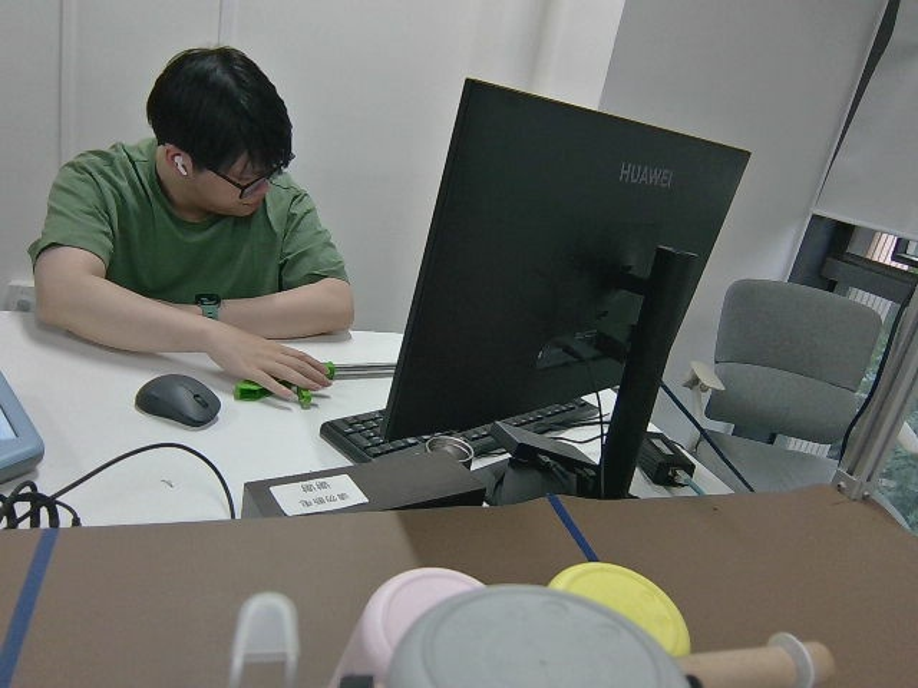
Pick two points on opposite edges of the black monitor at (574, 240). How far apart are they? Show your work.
Physical size: about 30.8 cm
Endpoints: (531, 408), (607, 115)
Size in pixels = sqrt((607 - 531)^2 + (408 - 115)^2) = 303 px
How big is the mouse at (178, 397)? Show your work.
Physical size: about 9.6 cm
Endpoints: (143, 387), (218, 410)
Size in pixels = sqrt((218 - 143)^2 + (410 - 387)^2) = 78 px
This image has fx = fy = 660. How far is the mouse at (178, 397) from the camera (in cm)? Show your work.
Depth = focal length * physical size / size in pixels = 660 * 9.6 / 78 = 81.2 cm
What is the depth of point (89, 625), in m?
0.391
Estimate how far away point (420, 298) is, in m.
0.552
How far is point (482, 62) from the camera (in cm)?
236.2
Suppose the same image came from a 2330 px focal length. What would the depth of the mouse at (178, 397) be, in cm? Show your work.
Depth = focal length * physical size / size in pixels = 2330 * 9.6 / 78 = 286.8 cm
